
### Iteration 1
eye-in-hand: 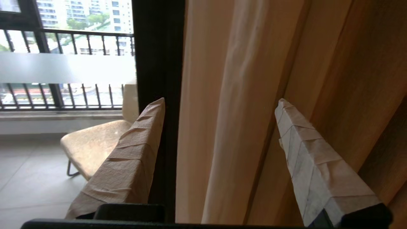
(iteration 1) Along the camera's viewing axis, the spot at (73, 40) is 1.70 m out.

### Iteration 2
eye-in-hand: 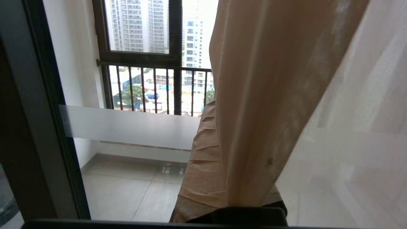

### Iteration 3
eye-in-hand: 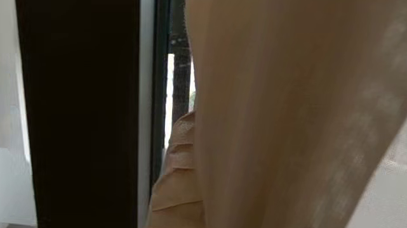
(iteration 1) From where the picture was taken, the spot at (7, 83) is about 1.76 m away.

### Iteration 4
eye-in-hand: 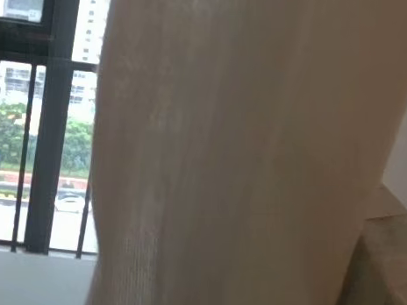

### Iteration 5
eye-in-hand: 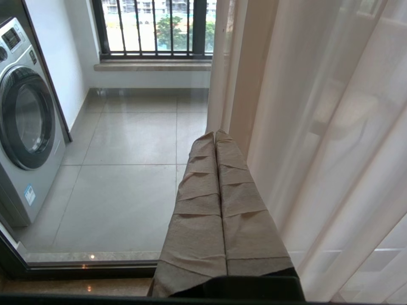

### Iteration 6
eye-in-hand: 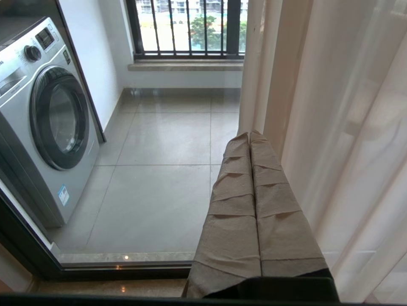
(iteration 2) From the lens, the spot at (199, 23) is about 1.68 m away.
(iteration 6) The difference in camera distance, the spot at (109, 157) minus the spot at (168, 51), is -0.39 m.
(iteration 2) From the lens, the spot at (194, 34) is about 1.72 m away.
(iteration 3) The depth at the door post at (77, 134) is 0.30 m.
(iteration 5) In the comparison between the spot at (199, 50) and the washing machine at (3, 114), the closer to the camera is the washing machine at (3, 114).
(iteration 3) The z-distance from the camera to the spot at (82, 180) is 0.31 m.
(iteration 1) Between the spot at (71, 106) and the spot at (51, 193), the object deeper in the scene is the spot at (71, 106).
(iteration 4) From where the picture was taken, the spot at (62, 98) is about 1.83 m away.
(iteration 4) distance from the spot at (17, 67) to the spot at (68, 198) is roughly 0.49 m
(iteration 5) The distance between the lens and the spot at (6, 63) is 1.04 m.
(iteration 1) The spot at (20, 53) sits 1.68 m from the camera.
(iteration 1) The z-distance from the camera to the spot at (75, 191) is 1.53 m.
